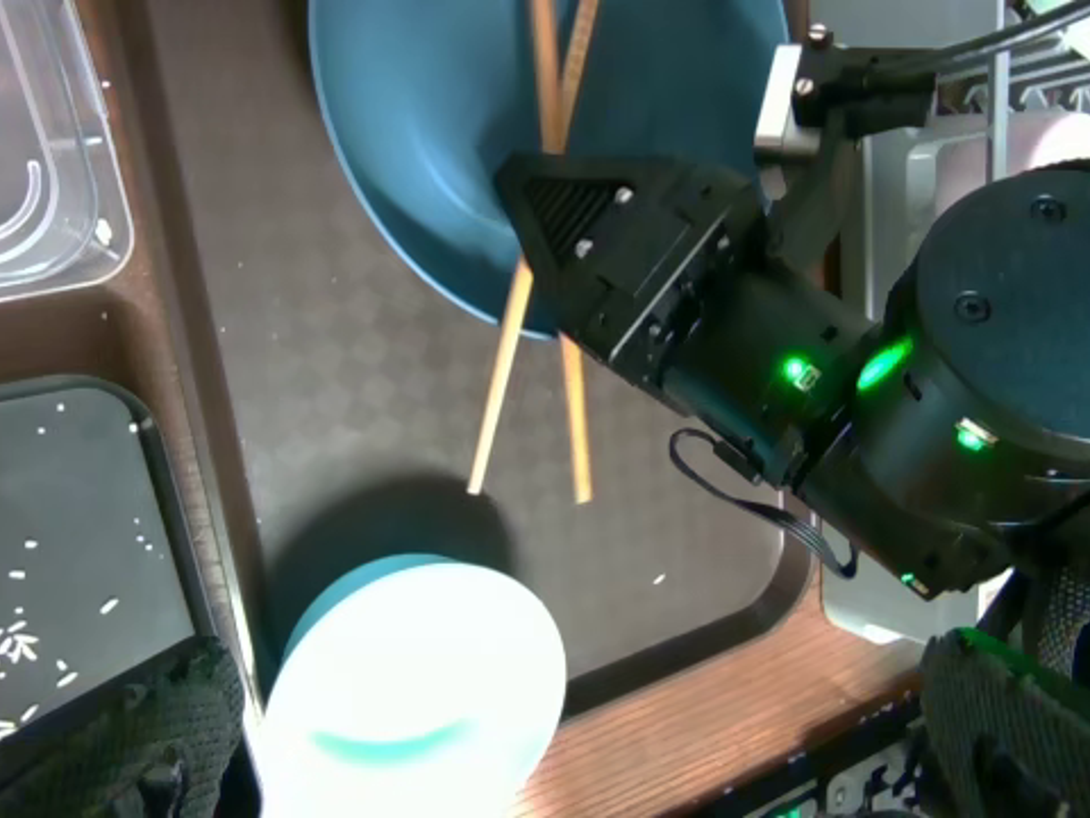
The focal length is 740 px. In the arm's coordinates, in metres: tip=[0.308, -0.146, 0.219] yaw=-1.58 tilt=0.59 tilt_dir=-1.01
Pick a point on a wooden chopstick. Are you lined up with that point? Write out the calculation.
Wooden chopstick: pixel (557, 94)
Spot straight below the gripper: (291, 416)
Gap right in the image ≈ 0.104 m
Gap up in the image ≈ 0.129 m
Image right, in the arm's axes = (cos(yaw), sin(yaw)) = (cos(-1.58), sin(-1.58)) = (-0.009, -1.000)
Image up, in the arm's axes = (-sin(yaw), cos(yaw)) = (1.000, -0.009)
Move = gap right * image right + gap up * image up = 0.104 * (-0.009, -1.000) + 0.129 * (1.000, -0.009) = (0.128, -0.105) m
New position = tip + move = (0.308, -0.146) + (0.128, -0.105) = (0.436, -0.251) m
Distance to move = sqrt(0.128^2 + (-0.105)^2) = 0.166 m
Lined up (within 0.02 m)? 0.166 >= 0.02, so no
